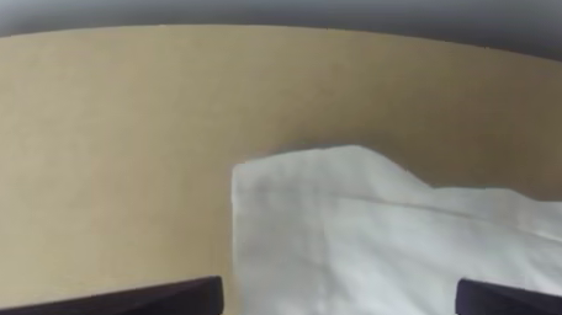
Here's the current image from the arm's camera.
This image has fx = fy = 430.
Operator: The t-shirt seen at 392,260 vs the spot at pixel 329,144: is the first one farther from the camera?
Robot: no
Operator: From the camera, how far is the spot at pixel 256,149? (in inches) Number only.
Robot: 6.5
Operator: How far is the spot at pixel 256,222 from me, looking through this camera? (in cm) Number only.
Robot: 15.2
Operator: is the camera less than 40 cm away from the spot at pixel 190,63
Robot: yes
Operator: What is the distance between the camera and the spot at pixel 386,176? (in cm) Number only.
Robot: 16.4
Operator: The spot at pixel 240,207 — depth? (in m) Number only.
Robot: 0.154
